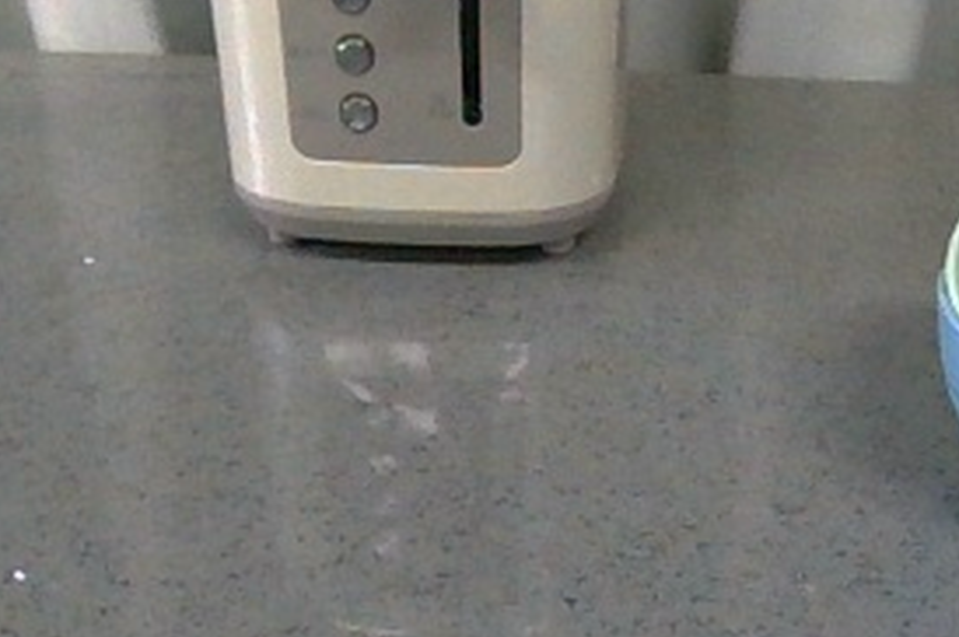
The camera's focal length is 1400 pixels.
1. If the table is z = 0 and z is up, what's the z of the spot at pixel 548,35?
It's 9.2cm up.
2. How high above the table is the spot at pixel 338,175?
Its height is 4.0cm.
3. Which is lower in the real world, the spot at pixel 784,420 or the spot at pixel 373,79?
The spot at pixel 784,420 is lower.
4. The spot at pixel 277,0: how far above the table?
It's 10.2cm up.
